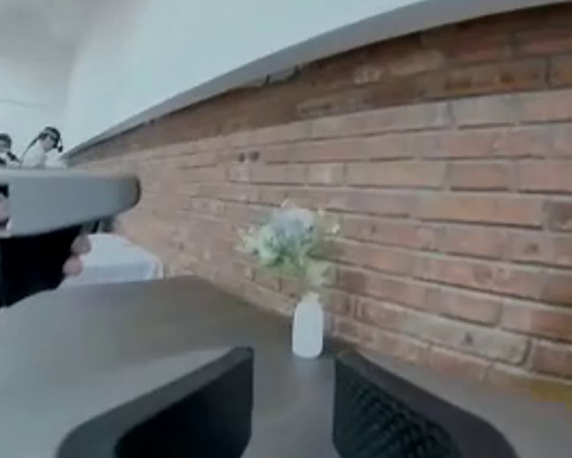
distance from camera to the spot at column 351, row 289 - 70.4 cm.
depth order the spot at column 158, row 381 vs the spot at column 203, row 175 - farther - The spot at column 203, row 175.
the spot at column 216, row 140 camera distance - 109.7 cm.
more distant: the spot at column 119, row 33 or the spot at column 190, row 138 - The spot at column 119, row 33.
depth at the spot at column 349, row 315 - 70.9 cm.
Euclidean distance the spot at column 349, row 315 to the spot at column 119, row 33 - 215.9 cm.
